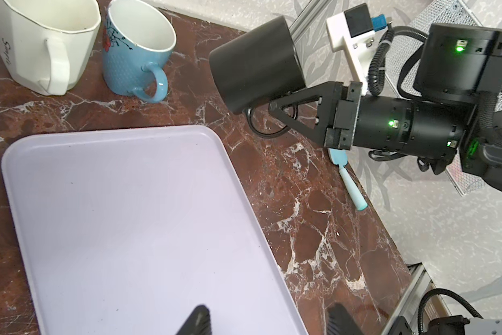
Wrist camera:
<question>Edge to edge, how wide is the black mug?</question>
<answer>9.5 cm</answer>
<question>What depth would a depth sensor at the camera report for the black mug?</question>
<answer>30.1 cm</answer>
